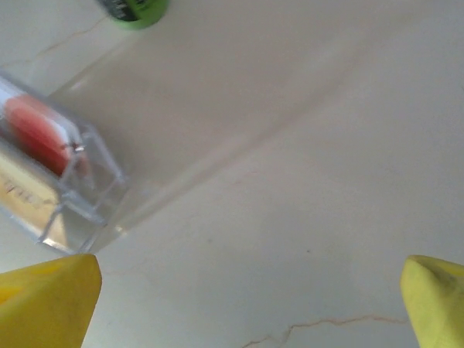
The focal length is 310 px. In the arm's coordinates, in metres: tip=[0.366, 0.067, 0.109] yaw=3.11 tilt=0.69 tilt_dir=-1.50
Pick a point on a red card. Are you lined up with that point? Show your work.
Red card: pixel (35, 131)
Where the gripper would land, going straight down: (262, 250)
Error right in the picture ≈ -0.120 m
Error up in the picture ≈ 0.062 m
Picture right, in the arm's axes = (cos(yaw), sin(yaw)) = (cos(3.11), sin(3.11)) = (-1.000, 0.032)
Picture up, in the arm's axes = (-sin(yaw), cos(yaw)) = (-0.032, -1.000)
Move = error right × picture right + error up × picture up = -0.120 × (-1.000, 0.032) + 0.062 × (-0.032, -1.000) = (0.118, -0.066) m
Goal = tip + move = (0.366, 0.067) + (0.118, -0.066) = (0.484, 0.001) m
Length of the move = √(0.118² + (-0.066)²) = 0.135 m
Lined up (within 0.02 m)? 0.135 ≥ 0.02, so no
